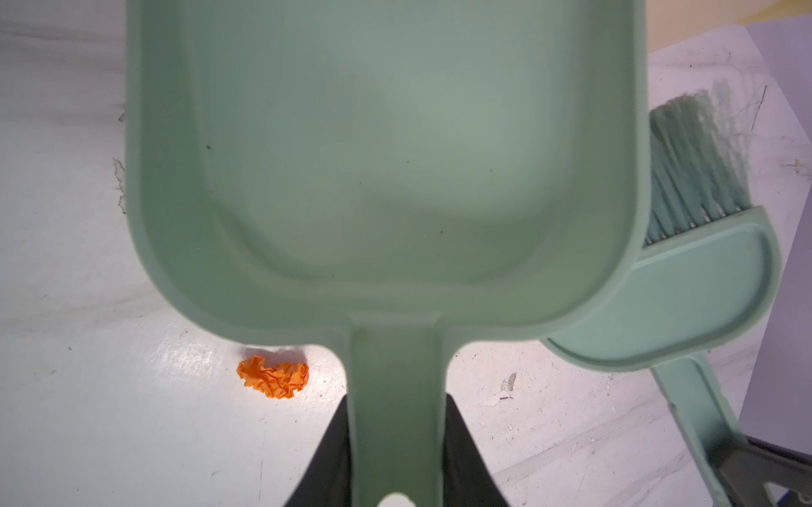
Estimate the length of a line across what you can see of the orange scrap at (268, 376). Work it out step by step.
Physical size ≈ 4.5 cm
Opposite edges: (237, 372), (307, 383)
Size in pixels = √((307 - 237)² + (383 - 372)²) = 71 px
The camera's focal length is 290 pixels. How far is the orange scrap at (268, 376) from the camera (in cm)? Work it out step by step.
Distance from the camera = focal length × physical size / size in pixels = 290 × 4.5 / 71 = 18.4 cm
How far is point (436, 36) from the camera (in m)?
0.093
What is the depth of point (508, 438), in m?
0.301
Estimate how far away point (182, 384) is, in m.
0.184
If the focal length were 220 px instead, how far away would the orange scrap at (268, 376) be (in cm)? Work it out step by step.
Distance from the camera = focal length × physical size / size in pixels = 220 × 4.5 / 71 = 13.9 cm
